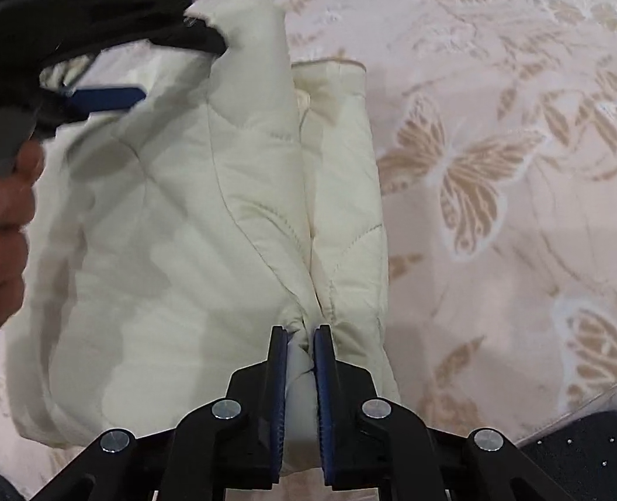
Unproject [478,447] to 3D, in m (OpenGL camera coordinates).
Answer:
(0.036, -0.041, -0.062)

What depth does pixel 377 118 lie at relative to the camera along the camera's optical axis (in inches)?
10.49

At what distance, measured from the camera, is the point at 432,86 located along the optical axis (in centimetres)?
25.9

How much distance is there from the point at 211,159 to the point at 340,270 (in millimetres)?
73

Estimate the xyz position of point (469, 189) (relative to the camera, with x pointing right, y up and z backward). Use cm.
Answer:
(9.5, 3.6, -19.8)

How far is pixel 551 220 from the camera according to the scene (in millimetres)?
164

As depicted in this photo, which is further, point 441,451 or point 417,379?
point 417,379

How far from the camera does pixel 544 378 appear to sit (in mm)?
136

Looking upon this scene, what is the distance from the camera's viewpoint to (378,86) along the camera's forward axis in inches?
11.31

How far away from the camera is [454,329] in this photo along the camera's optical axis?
0.543ft

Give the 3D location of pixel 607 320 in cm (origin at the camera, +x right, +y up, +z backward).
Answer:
(14.6, -3.4, -13.0)

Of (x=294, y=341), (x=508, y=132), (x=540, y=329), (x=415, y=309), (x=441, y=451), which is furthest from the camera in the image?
(x=508, y=132)

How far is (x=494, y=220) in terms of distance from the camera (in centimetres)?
18.1

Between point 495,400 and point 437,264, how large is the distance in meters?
0.077

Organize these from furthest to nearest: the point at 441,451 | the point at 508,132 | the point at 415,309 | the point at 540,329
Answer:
the point at 508,132 > the point at 415,309 > the point at 540,329 > the point at 441,451

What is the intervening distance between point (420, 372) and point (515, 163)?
5.37 inches

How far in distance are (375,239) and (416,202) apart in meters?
0.070

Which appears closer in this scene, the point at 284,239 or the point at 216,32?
the point at 284,239

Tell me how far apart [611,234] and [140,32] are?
0.245m

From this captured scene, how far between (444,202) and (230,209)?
12.7 cm

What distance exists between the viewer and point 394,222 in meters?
0.211

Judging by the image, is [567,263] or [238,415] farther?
[567,263]

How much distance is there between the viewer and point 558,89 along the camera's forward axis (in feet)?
0.666
